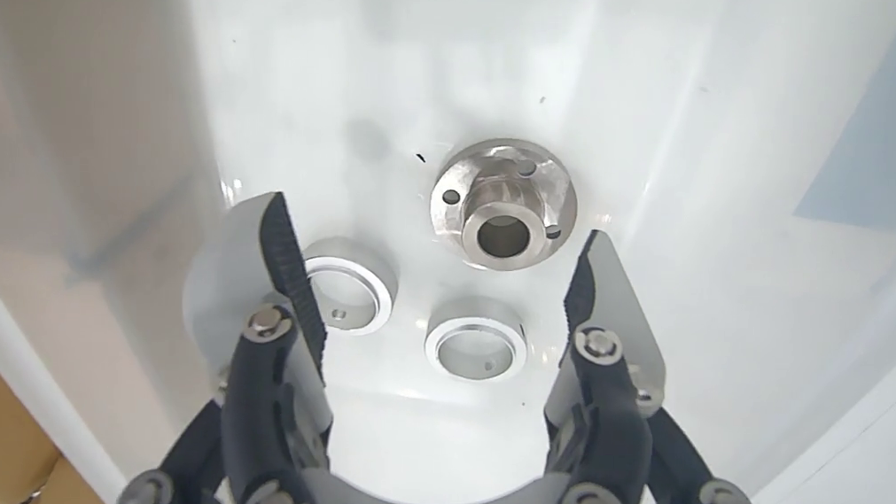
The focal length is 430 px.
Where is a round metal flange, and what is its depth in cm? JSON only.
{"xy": [473, 340], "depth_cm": 21.0}
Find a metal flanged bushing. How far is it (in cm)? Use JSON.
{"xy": [505, 204], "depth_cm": 14.5}
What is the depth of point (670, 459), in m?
0.074
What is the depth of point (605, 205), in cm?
16.8
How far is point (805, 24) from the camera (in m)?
0.125
